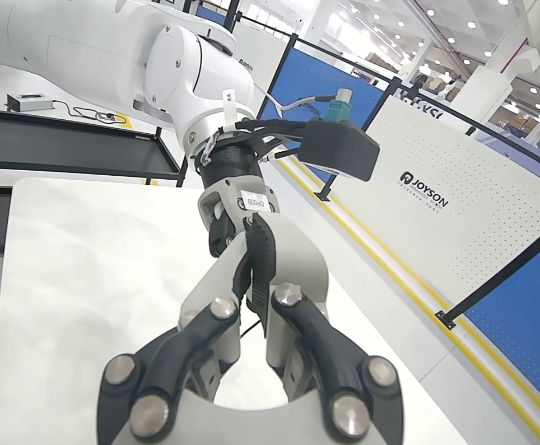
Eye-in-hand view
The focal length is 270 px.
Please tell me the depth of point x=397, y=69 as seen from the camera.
5.523 meters
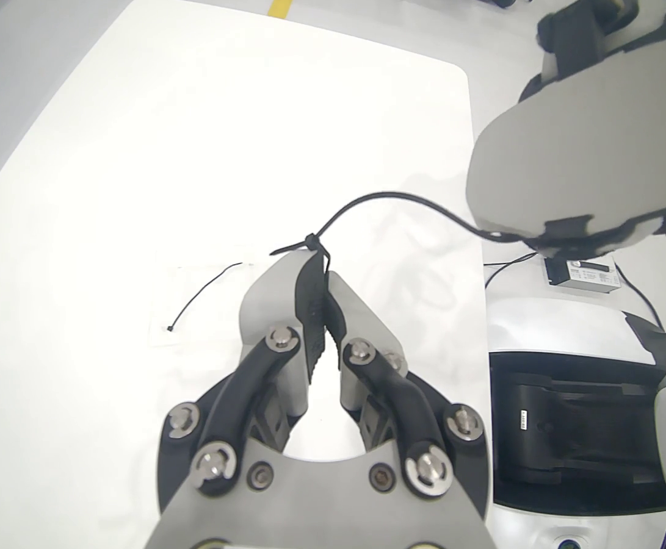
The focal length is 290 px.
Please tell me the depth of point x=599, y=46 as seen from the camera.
0.074 meters
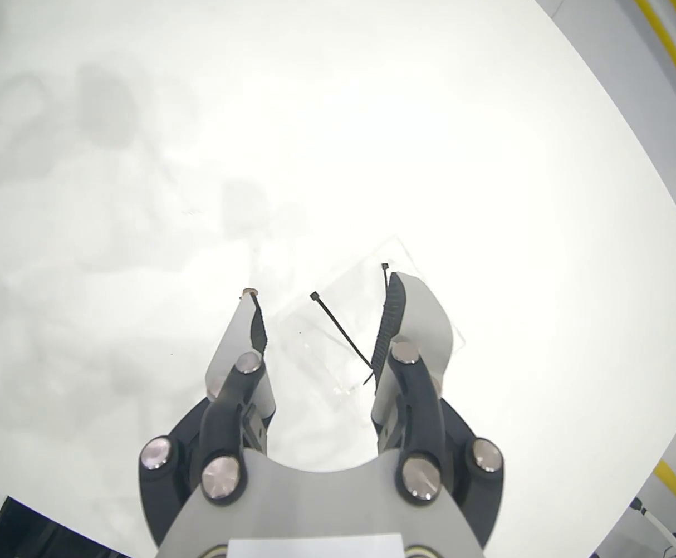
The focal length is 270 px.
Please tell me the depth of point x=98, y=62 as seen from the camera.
0.167 meters
